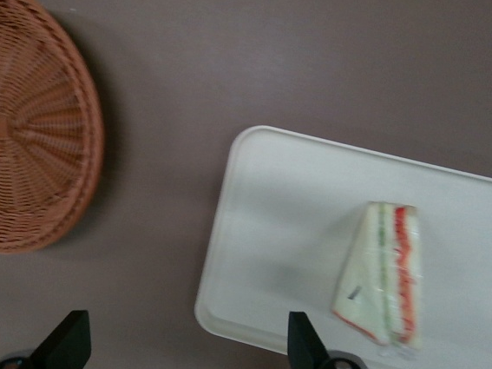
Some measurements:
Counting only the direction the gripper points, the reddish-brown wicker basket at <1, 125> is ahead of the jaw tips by 26.0 cm.
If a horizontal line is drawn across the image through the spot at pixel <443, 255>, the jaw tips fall below it.
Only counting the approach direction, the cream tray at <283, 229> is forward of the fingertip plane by 22.9 cm.
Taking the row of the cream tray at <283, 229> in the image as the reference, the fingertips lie below it.
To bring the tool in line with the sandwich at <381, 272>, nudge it right.
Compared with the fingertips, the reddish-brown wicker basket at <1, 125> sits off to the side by 24.4 cm left.
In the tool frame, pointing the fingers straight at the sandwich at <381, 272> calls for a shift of 19.2 cm right and 5.0 cm down.
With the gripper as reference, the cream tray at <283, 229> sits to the right.
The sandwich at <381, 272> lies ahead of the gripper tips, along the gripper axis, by 19.3 cm.
